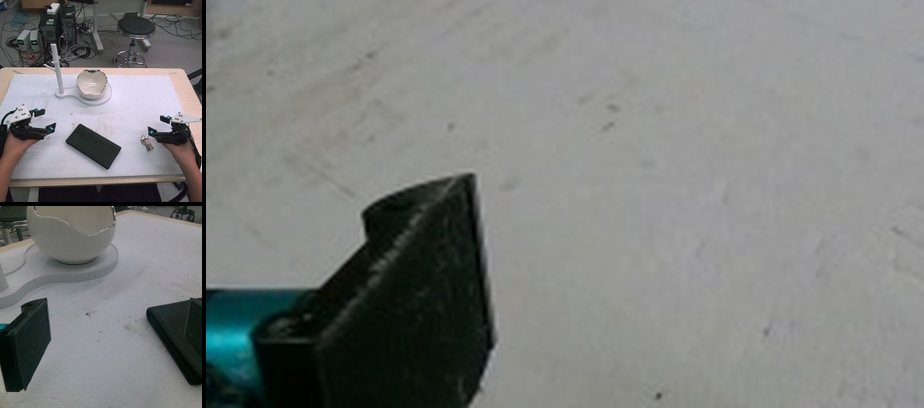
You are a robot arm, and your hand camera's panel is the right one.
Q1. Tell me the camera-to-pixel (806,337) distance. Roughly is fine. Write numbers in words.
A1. sixteen centimetres

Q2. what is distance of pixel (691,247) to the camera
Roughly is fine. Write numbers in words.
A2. eighteen centimetres

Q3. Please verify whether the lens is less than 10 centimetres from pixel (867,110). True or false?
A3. false

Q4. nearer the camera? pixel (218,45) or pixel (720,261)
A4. pixel (720,261)

